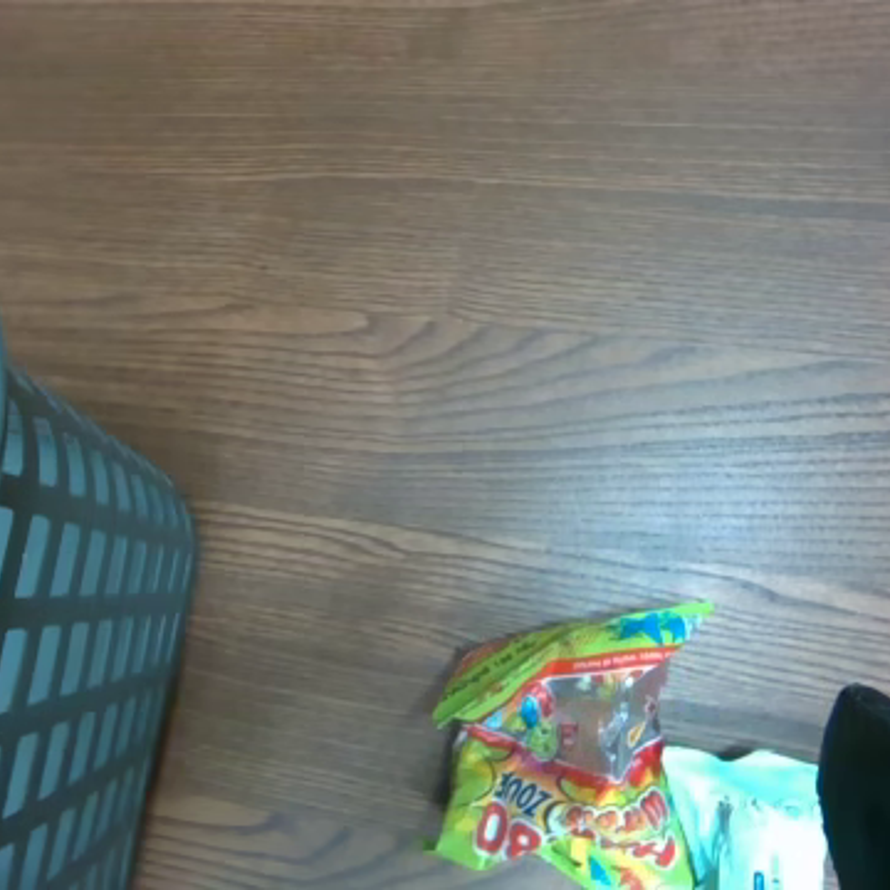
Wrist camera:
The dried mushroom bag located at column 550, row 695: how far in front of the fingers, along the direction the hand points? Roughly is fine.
~22 cm
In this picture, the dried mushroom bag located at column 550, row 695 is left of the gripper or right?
right
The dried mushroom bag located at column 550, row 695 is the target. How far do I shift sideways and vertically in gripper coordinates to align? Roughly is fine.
right 8 cm / down 20 cm
